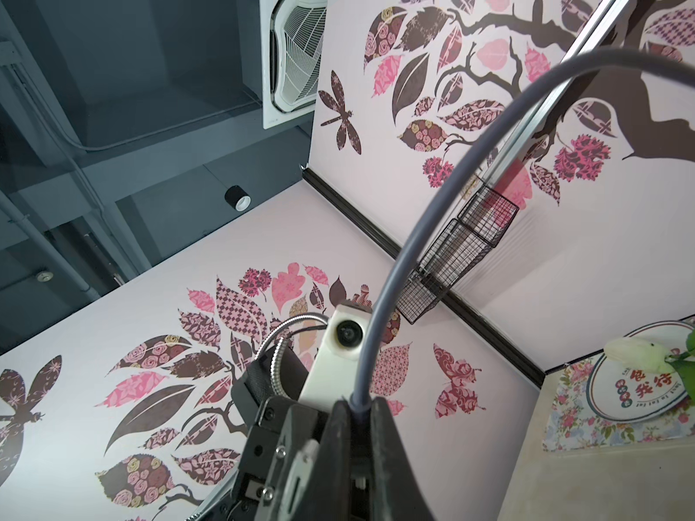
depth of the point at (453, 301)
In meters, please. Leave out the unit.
0.873

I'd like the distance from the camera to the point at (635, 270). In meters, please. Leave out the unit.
0.536

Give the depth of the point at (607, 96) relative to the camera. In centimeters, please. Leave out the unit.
44.6

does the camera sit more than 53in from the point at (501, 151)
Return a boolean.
False

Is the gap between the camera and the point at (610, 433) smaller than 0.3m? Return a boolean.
False

